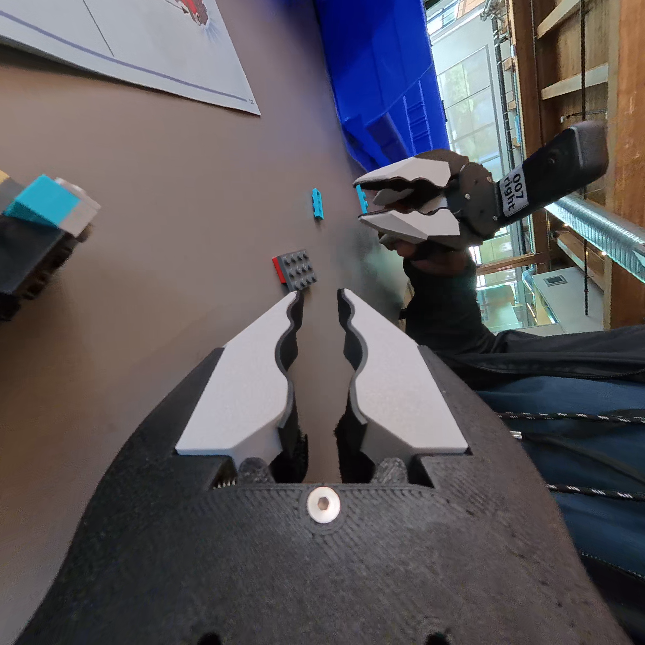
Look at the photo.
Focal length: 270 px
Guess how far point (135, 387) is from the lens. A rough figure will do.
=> roughly 0.09 m
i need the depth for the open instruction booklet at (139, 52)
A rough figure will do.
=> roughly 0.11 m
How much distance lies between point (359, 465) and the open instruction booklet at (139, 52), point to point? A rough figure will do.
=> roughly 0.25 m
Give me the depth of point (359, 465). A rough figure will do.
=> roughly 0.19 m
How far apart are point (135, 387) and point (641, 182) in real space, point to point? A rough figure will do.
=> roughly 5.78 m
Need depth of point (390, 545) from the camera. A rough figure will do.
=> roughly 0.05 m
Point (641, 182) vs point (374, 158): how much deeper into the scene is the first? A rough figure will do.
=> roughly 3.14 m
